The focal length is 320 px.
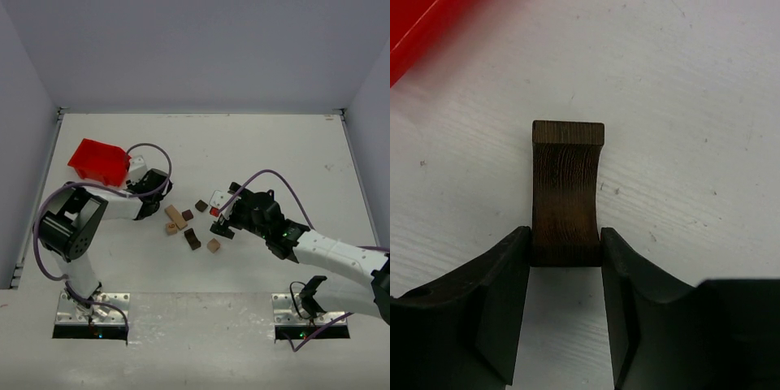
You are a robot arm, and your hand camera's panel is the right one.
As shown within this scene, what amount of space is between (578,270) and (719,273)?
77 mm

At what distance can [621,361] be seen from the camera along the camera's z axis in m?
0.071

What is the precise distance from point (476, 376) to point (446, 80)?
0.132 metres

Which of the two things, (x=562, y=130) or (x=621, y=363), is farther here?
(x=562, y=130)

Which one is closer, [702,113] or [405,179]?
[405,179]

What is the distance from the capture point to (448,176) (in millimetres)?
151

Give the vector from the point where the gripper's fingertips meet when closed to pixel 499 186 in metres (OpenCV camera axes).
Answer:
(-0.031, -0.030, 0.006)

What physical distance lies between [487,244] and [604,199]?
6.2cm

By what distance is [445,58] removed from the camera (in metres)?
0.152

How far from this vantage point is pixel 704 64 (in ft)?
0.558

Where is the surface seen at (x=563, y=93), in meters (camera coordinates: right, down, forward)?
(-0.011, -0.051, 0.160)

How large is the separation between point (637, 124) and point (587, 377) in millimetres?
132

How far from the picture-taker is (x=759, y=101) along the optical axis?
0.174 meters

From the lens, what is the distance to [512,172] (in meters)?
0.155

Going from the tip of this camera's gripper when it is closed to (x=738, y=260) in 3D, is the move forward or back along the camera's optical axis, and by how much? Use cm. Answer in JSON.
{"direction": "forward", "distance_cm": 2.4}

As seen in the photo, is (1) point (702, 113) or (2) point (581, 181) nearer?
(2) point (581, 181)

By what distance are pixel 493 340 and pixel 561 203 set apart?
0.224 ft

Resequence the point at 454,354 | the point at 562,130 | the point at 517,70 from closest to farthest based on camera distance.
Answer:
1. the point at 454,354
2. the point at 562,130
3. the point at 517,70

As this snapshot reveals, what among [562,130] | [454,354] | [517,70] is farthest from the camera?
[517,70]

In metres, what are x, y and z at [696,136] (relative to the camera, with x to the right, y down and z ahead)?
(0.059, -0.031, 0.169)

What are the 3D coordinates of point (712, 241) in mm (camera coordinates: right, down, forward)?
(68, 25, 170)

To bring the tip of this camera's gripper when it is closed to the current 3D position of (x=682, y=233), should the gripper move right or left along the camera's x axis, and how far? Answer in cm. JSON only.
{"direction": "right", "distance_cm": 6.2}

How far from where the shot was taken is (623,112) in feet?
0.537

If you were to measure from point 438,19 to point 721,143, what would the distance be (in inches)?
5.81

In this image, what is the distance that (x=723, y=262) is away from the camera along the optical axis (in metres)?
0.171

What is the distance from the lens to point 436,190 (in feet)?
0.492

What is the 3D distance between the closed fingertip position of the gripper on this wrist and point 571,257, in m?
0.011
